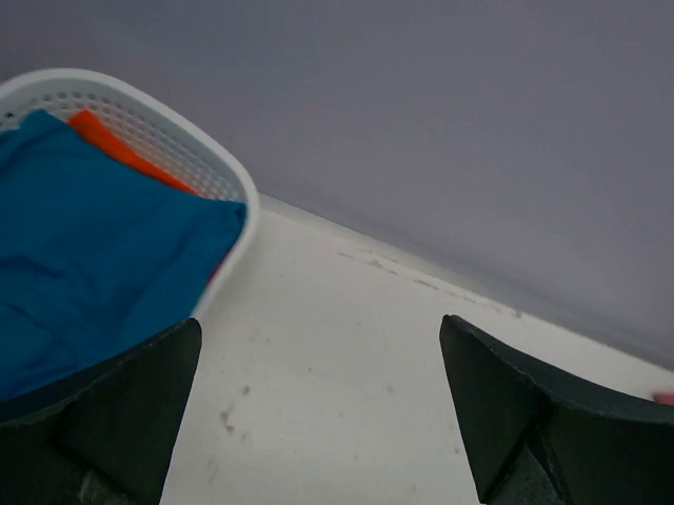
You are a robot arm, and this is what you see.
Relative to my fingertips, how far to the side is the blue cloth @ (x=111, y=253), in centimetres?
Roughly 20.5 cm to the left.
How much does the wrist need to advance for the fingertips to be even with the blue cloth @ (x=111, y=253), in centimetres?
17.3 cm along the approach axis.
